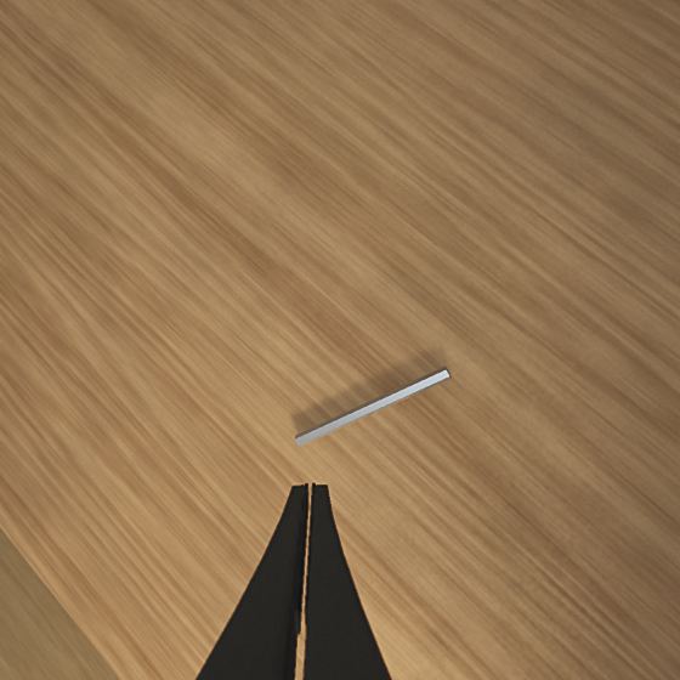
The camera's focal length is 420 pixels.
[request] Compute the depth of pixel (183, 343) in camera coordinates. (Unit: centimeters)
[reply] About 23.8 cm
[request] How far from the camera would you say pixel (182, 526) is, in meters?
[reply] About 0.243 m
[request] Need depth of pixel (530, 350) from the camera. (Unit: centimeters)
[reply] About 18.8 cm
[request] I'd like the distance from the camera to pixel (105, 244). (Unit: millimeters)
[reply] About 250 mm
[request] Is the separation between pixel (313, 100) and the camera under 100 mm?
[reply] Nope
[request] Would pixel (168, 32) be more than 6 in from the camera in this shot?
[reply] Yep
